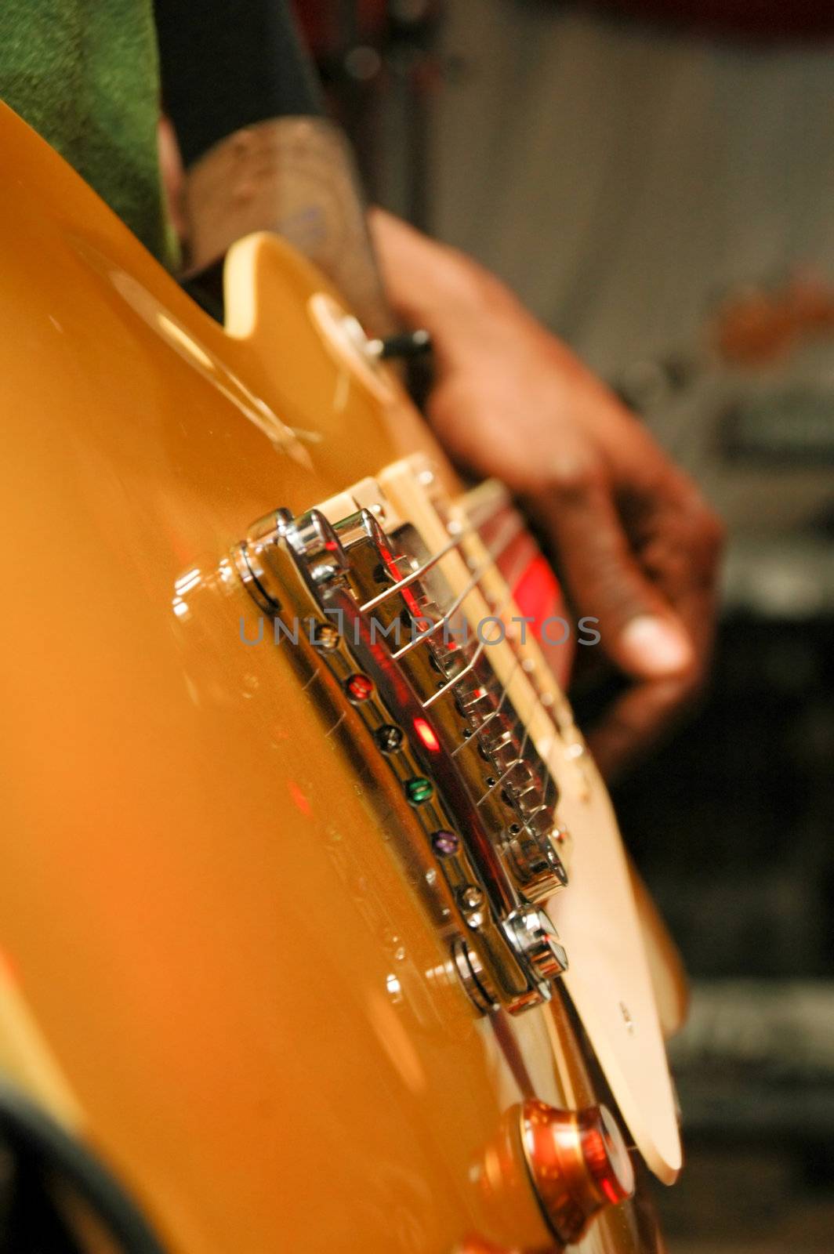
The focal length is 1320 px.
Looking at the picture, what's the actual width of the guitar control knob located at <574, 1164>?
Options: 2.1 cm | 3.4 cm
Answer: 2.1 cm
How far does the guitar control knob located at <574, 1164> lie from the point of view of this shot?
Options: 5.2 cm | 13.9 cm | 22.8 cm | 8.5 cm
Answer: 22.8 cm
